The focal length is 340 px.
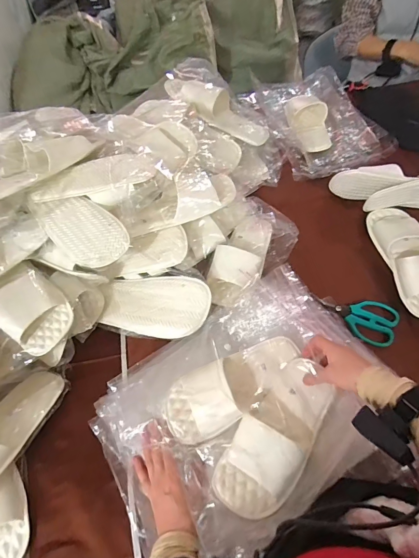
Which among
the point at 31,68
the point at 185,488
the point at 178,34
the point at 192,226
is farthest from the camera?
the point at 31,68

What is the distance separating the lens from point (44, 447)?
0.548 meters

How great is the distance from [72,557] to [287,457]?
34.1cm

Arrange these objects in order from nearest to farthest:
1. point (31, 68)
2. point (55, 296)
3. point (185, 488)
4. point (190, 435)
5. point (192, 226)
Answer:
point (185, 488) → point (190, 435) → point (55, 296) → point (192, 226) → point (31, 68)

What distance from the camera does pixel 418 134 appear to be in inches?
33.25

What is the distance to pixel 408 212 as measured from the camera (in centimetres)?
74.6

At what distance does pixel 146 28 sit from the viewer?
1.486m

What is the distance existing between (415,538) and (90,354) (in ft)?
1.722

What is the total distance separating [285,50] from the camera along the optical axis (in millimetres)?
1574

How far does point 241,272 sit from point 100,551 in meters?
0.482

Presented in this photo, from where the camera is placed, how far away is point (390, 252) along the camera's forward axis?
67.9 cm

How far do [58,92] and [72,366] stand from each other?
142.5 cm

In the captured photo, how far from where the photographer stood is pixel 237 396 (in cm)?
56.2

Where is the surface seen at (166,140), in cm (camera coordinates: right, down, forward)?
(-8.4, -27.3, 67.9)

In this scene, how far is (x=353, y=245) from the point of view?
0.696 metres

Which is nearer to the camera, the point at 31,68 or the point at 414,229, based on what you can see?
the point at 414,229

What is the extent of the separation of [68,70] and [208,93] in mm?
1124

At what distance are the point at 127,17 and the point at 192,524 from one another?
2.220 meters

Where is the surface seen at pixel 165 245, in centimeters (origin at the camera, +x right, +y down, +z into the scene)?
(-8.3, -6.5, 65.4)

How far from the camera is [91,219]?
0.592 m

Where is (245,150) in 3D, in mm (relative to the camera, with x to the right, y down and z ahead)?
(87, -306, 821)

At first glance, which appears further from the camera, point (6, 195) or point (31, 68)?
point (31, 68)

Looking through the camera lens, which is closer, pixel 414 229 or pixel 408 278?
pixel 408 278
